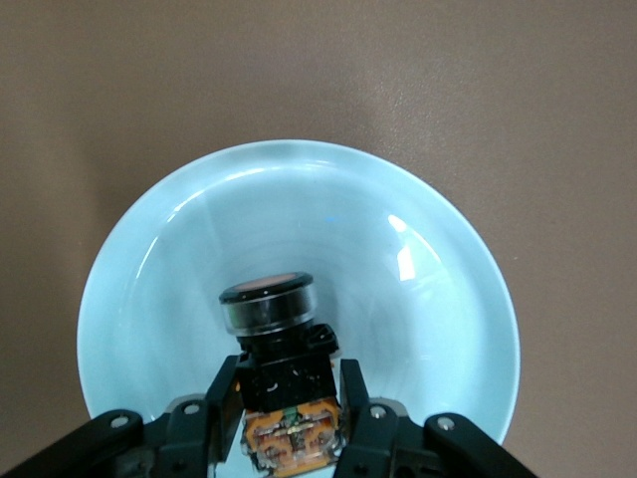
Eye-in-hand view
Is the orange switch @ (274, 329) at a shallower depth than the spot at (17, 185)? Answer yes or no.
yes
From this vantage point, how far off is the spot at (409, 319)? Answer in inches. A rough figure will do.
7
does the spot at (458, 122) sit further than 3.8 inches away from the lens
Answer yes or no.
yes
